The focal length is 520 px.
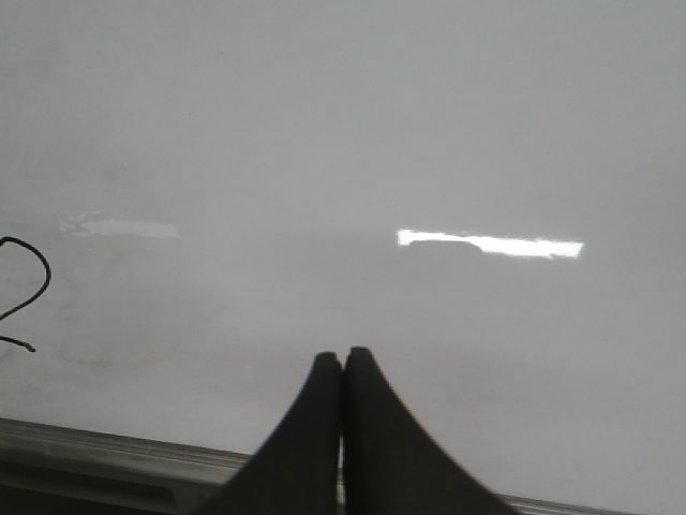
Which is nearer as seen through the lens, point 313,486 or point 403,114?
point 313,486

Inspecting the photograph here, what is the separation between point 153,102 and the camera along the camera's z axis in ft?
1.014

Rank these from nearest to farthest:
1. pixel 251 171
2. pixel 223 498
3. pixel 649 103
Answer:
pixel 223 498 → pixel 649 103 → pixel 251 171

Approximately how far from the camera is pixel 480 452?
0.277 metres

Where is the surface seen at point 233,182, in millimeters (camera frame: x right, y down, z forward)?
(-65, -36, 301)

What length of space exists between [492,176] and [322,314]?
11.8 centimetres

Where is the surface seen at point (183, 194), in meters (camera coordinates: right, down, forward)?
(-0.095, -0.030, 0.307)

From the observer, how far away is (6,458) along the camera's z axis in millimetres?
338

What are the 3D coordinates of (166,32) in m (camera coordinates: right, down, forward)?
(-0.104, -0.123, 0.306)

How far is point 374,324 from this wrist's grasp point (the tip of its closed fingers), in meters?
0.170

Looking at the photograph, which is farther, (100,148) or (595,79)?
(100,148)

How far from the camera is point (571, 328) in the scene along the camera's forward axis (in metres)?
0.266

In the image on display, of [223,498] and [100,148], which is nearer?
[223,498]

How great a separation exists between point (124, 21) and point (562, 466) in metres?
0.344

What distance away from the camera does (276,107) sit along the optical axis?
294mm

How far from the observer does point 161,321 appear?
312mm

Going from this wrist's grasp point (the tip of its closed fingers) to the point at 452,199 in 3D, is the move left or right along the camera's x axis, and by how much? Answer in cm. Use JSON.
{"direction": "right", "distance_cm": 5.5}

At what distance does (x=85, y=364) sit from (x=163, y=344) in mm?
54

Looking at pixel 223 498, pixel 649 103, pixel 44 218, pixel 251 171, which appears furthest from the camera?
pixel 44 218

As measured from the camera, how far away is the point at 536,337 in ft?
0.885

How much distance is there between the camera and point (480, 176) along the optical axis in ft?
0.895

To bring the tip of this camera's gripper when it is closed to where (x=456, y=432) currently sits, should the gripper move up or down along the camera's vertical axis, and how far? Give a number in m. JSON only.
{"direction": "down", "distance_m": 0.067}

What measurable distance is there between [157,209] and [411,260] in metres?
0.152

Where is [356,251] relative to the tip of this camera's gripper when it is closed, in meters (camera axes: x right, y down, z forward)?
(0.004, -0.029, 0.170)

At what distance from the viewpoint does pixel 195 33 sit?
0.302 meters

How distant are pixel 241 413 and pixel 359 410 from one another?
0.235 metres
